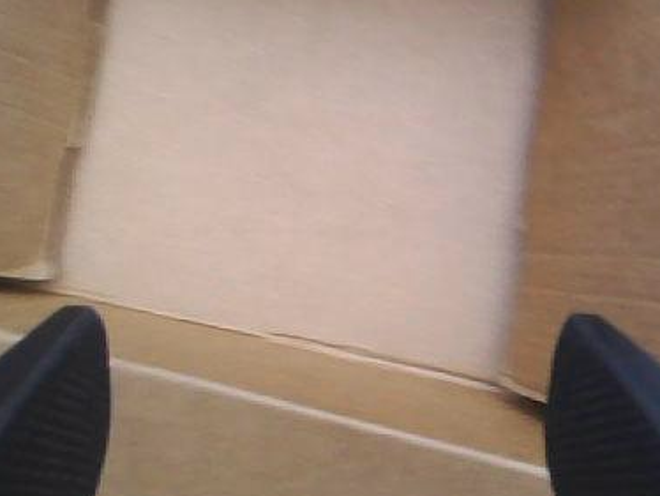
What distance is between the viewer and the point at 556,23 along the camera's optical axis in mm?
345

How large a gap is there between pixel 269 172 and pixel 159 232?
0.178 feet

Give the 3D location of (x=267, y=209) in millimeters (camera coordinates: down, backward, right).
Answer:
(-16, -368, -26)

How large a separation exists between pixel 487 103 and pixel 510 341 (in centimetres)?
9.6

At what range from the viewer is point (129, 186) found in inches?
14.94

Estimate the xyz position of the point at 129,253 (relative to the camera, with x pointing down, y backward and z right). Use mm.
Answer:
(2, -378, -86)

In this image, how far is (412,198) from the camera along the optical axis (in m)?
0.358

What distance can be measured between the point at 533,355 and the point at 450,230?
5.8cm

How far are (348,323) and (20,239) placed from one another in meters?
0.141

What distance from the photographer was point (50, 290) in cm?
37.9

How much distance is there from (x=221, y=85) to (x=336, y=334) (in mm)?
117

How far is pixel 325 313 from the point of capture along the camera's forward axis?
361 mm

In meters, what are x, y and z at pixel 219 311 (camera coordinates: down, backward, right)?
(0.026, -0.369, -0.046)

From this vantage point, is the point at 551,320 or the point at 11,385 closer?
the point at 11,385

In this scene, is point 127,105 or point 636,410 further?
point 127,105

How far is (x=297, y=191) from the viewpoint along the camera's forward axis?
366 mm

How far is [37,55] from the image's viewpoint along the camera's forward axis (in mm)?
353

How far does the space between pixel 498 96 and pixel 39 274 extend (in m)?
0.207

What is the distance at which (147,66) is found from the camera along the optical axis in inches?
14.98

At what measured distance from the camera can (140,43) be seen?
38.2 centimetres

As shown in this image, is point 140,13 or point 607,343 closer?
point 607,343
